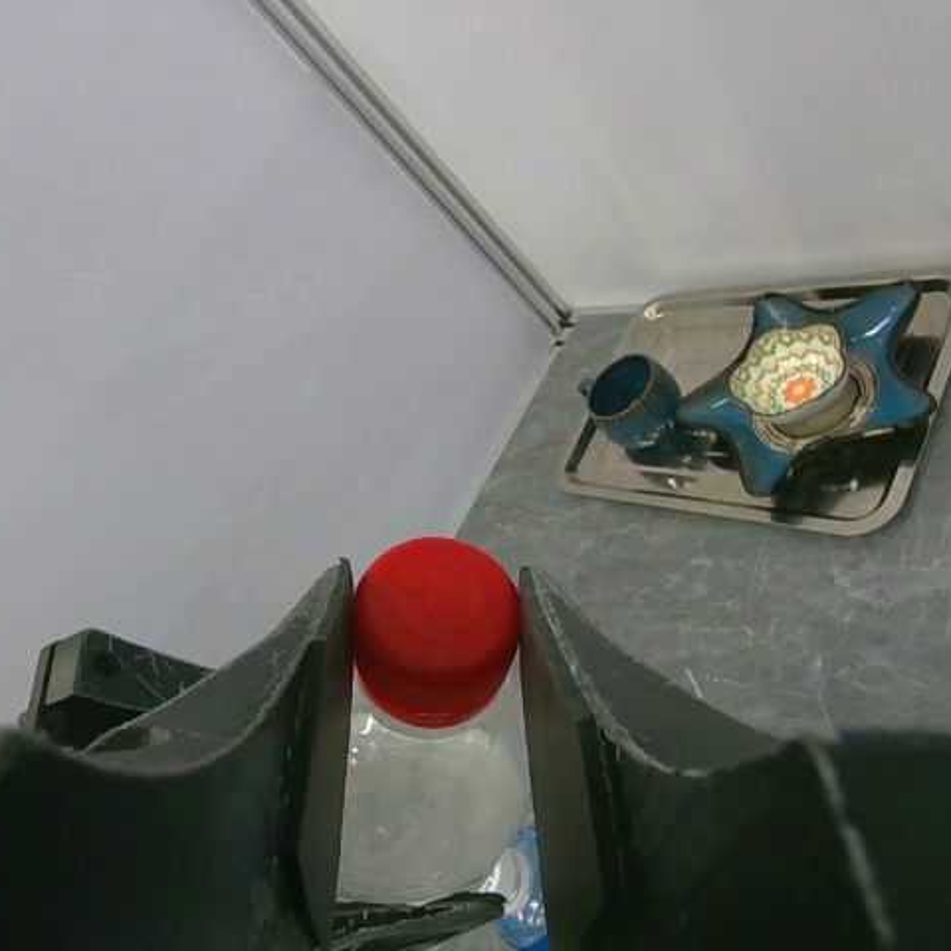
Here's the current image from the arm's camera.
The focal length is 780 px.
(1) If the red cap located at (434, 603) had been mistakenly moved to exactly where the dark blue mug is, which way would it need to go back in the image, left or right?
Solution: Left
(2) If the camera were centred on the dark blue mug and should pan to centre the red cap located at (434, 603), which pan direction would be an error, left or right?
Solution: Right
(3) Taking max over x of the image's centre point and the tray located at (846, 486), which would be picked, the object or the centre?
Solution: The object
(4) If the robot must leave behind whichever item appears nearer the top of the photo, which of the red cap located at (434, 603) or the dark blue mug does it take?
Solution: The red cap
